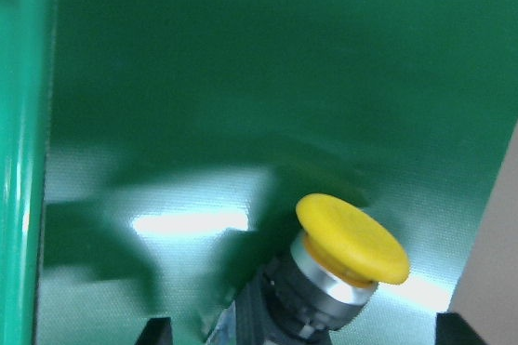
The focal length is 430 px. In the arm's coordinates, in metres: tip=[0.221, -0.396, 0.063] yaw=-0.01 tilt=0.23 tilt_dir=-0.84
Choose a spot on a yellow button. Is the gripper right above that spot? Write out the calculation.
Yellow button: at (346, 241)
Where the gripper would land: (300, 325)
Error right in the image ~ 0.006 m
Error up in the image ~ 0.047 m
Image right, in the arm's axes = (cos(yaw), sin(yaw)) = (cos(-0.01), sin(-0.01)) = (1.000, -0.010)
Image up, in the arm's axes = (-sin(yaw), cos(yaw)) = (0.010, 1.000)
Move = error right * image right + error up * image up = 0.006 * (1.000, -0.010) + 0.047 * (0.010, 1.000) = (0.006, 0.047) m
Goal = tip + move = (0.221, -0.396) + (0.006, 0.047) = (0.227, -0.349) m
Distance to move = sqrt(0.006**2 + 0.047**2) = 0.047 m
Lined up (within 0.02 m)? 0.047 >= 0.02, so no
